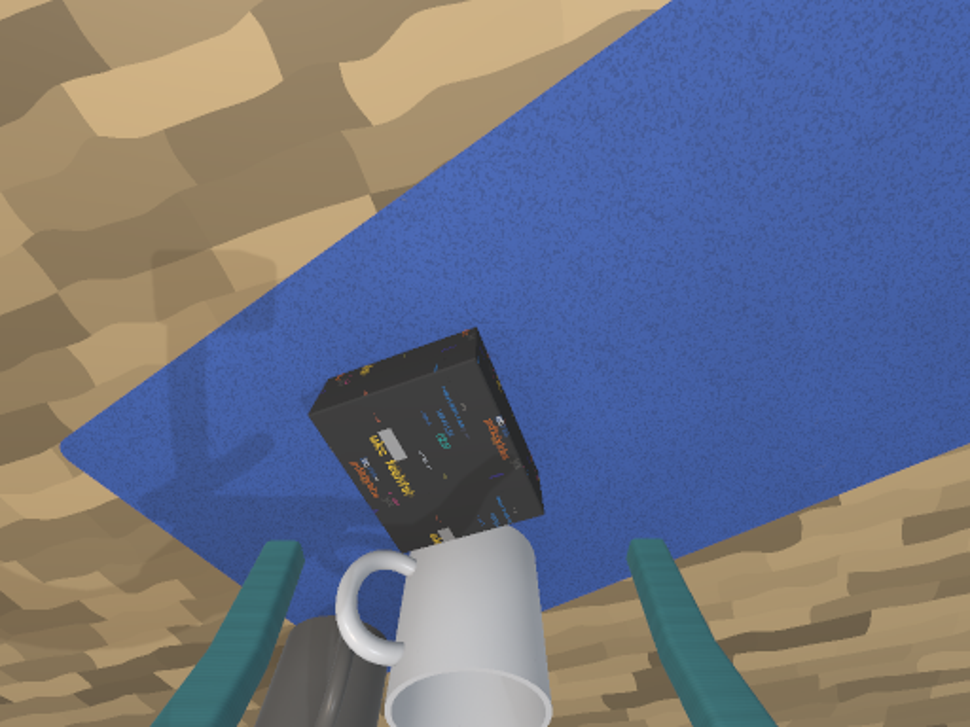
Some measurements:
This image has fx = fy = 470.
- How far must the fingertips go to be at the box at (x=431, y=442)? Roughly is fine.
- 80 mm away.
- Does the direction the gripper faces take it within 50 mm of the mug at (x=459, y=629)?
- no
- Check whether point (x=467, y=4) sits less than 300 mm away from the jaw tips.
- yes
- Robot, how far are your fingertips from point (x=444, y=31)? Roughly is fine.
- Around 170 mm to point (x=444, y=31).
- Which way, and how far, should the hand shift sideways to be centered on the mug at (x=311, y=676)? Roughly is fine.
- Probably 97 mm to the left.
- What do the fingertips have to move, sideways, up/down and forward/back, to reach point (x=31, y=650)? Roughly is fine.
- Estimate: 315 mm to the left, 234 mm down and 109 mm forward.
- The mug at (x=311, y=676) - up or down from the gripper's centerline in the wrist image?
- Go down to aim at the mug at (x=311, y=676).
